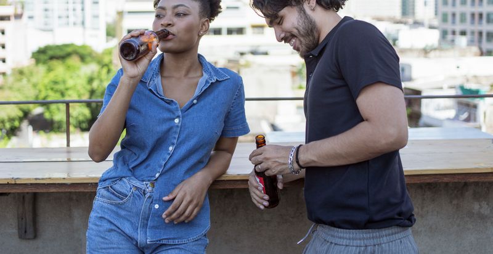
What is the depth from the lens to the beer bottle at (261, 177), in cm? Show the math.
Opposite edges: (255, 137), (275, 207)
Physical size parallel to the image plane ~ 31.4 cm
Apparent size = sqrt((275 - 255)**2 + (207 - 137)**2) = 73 px
Focal length ~ 620 px
Depth = focal length * physical size / apparent size = 620 * 31.4 / 73 = 266.7 cm
